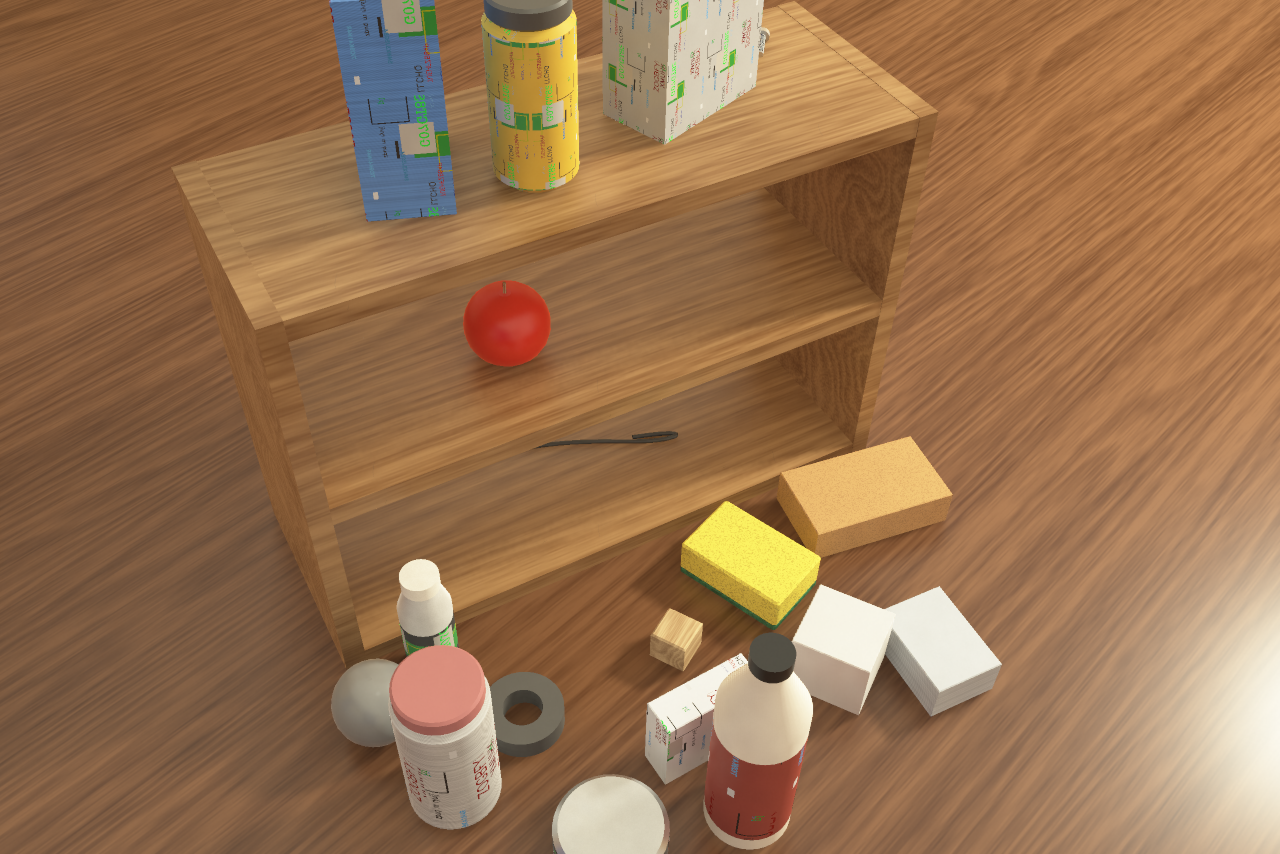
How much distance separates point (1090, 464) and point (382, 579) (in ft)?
2.203

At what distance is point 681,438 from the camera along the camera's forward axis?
3.912 ft

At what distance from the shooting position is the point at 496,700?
3.244ft

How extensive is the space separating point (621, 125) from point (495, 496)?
0.376 meters

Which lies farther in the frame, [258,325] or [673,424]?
[673,424]

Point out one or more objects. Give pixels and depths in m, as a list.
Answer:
- bottle (757,746): 0.822 m

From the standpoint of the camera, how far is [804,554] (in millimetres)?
1072

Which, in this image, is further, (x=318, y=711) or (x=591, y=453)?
(x=591, y=453)

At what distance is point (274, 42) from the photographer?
5.650 ft

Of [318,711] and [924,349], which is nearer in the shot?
[318,711]

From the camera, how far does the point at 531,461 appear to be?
1168 mm

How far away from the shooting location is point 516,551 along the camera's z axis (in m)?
1.094

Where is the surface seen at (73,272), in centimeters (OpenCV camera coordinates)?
(-62.0, -16.9, 137.3)

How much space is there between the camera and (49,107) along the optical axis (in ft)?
5.249

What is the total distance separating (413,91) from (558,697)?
480mm

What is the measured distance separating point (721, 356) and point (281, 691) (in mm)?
447

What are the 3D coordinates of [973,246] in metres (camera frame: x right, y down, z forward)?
(0.382, -0.206, 1.435)

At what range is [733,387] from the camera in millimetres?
1242
